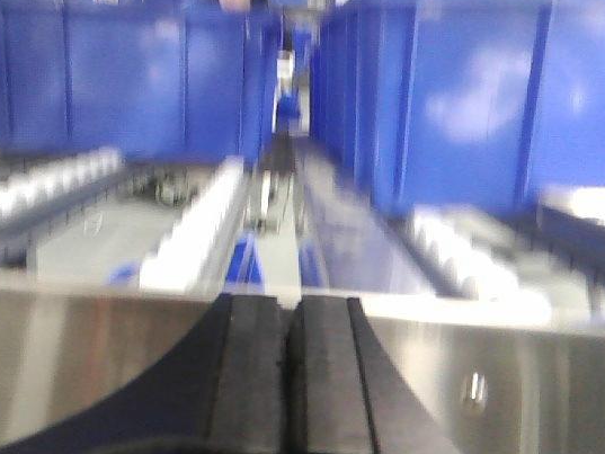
The spot at (453, 96) or the rail at (65, 353), farther from camera? Answer: the spot at (453, 96)
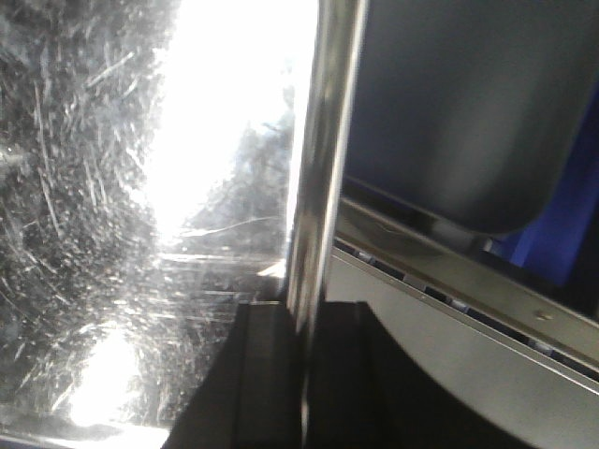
The spot at (285, 343) or the silver tray at (94, 235), farther from camera? Answer: the silver tray at (94, 235)
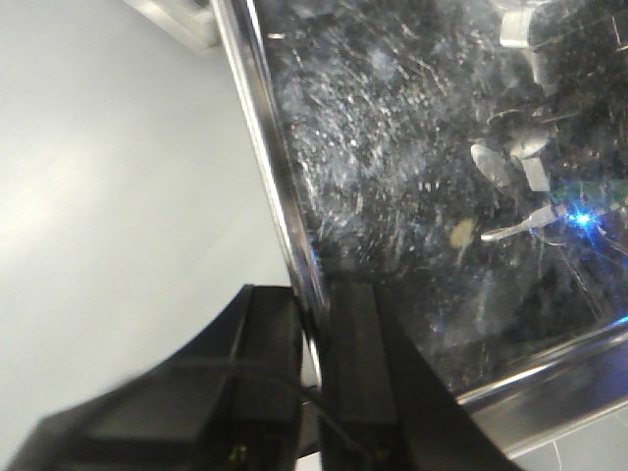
The spot at (246, 444) or the spot at (608, 54), farther from camera? Answer: the spot at (608, 54)
